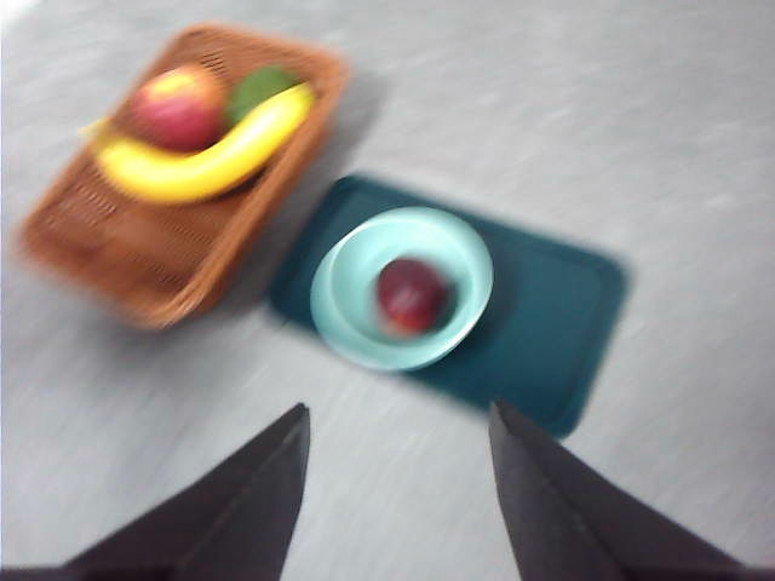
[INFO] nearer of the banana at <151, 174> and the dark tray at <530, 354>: the dark tray
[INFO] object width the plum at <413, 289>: 5.1 cm
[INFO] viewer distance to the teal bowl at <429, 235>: 41.7 cm
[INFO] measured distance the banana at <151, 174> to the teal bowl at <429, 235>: 25.1 cm
